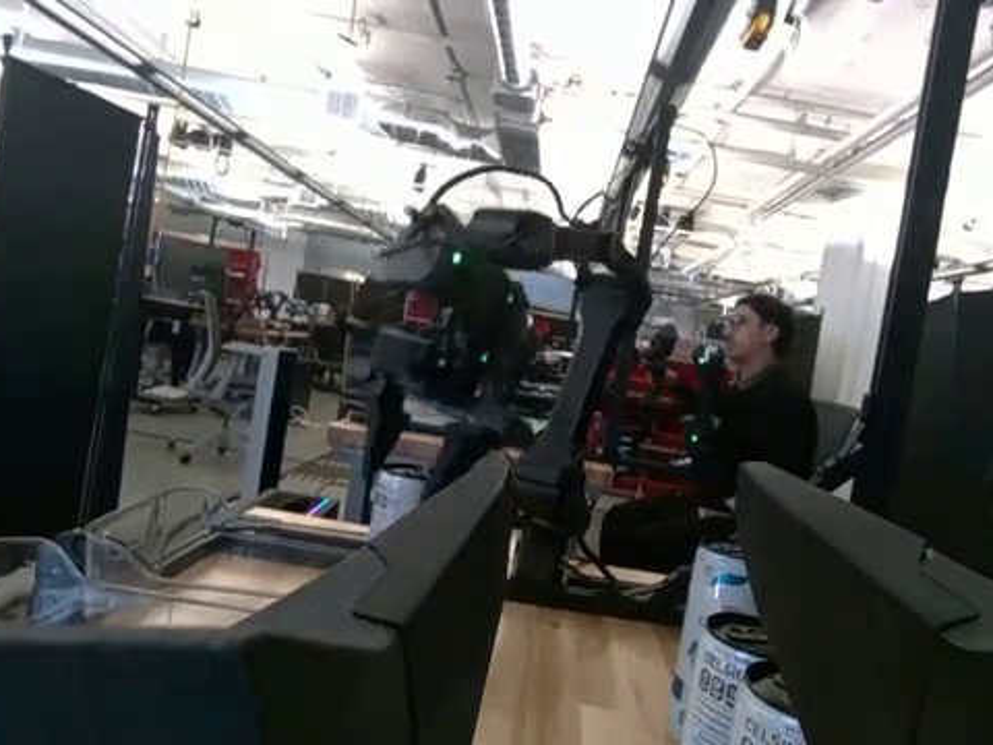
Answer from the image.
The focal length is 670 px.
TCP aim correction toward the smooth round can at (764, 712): 2.7 inches to the right / 6.7 inches down
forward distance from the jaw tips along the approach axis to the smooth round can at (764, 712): 4.6 inches
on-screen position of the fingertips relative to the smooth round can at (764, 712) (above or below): above
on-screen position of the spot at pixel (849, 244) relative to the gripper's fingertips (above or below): above
